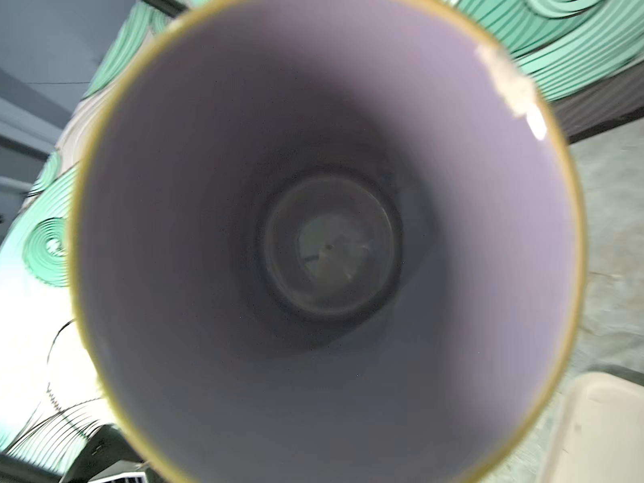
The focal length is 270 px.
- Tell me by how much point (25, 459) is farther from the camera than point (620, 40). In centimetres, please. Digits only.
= 29.7
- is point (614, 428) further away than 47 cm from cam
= No.
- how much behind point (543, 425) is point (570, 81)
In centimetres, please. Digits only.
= 8.2
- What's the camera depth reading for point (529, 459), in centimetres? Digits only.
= 31.0
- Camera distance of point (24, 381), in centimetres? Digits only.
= 62.7
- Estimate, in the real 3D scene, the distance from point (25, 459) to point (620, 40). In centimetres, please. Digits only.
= 126.6
